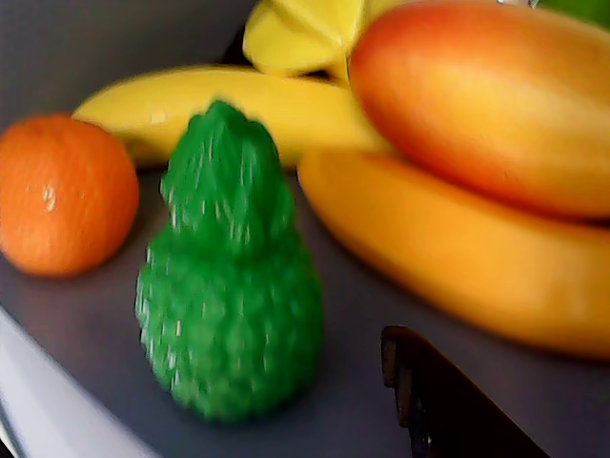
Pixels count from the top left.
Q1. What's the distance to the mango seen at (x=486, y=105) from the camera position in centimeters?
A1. 18.8

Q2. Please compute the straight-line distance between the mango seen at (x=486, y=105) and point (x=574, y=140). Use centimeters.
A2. 2.8

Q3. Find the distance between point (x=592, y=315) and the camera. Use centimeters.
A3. 18.3

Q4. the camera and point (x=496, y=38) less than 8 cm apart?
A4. no

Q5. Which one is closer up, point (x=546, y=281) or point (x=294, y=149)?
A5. point (x=546, y=281)

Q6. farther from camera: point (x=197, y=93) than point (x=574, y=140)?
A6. yes

